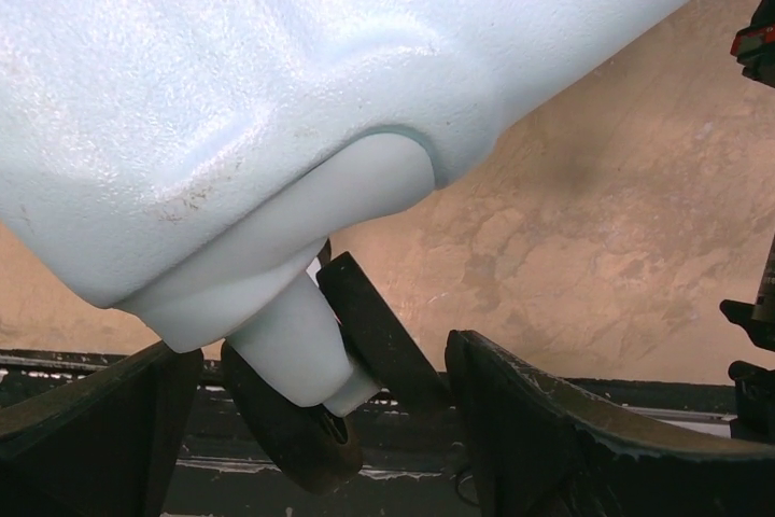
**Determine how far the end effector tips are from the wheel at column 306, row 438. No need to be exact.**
Approx. 4 centimetres.

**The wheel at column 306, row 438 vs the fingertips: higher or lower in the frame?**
Lower.

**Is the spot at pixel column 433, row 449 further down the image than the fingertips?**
Yes.

